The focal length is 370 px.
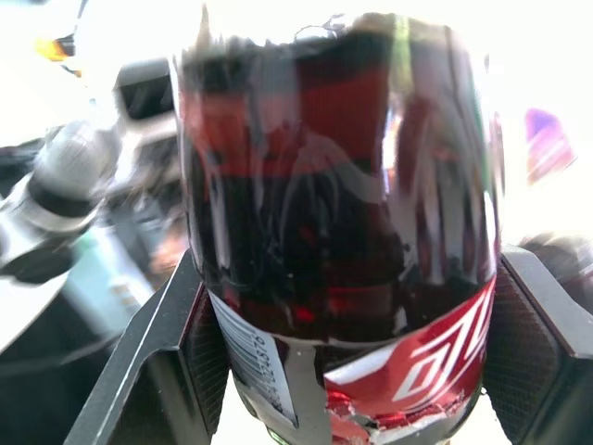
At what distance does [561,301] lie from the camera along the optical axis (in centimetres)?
6.2

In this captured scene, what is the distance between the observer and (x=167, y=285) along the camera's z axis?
0.230ft

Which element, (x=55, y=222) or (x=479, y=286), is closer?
(x=479, y=286)

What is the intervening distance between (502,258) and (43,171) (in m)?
0.28

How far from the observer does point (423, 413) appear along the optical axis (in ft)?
0.20

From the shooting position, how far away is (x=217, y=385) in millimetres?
70

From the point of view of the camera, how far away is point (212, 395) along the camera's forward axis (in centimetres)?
6.9

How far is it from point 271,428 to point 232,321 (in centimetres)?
2.4

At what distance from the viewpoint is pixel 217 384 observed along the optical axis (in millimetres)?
70

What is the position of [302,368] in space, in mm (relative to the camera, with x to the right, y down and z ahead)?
(2, 23, 58)

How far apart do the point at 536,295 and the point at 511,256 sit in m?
0.01

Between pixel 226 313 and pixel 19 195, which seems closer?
pixel 226 313

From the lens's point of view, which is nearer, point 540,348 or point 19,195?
point 540,348

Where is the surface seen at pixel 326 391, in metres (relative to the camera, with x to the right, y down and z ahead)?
(0.006, 0.027, 0.058)

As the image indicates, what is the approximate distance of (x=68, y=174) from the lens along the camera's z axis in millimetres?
244

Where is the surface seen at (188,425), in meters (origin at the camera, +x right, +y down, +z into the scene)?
(-0.018, 0.036, 0.064)

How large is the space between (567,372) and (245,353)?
5.1 cm

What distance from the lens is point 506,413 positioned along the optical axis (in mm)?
66

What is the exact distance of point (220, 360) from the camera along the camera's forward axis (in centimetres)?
7.0

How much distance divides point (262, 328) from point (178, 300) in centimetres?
1.8

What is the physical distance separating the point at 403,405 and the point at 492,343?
24mm
